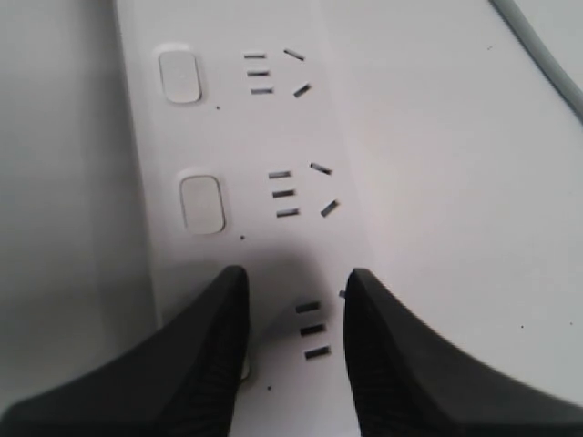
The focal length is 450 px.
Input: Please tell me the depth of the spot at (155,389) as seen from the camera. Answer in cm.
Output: About 6.1 cm
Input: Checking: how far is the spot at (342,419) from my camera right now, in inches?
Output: About 4.6 in
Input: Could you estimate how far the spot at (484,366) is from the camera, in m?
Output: About 0.073 m
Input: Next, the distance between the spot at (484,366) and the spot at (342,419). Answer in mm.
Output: About 57 mm
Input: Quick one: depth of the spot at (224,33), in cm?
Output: About 13.7 cm
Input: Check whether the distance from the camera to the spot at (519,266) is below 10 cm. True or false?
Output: False
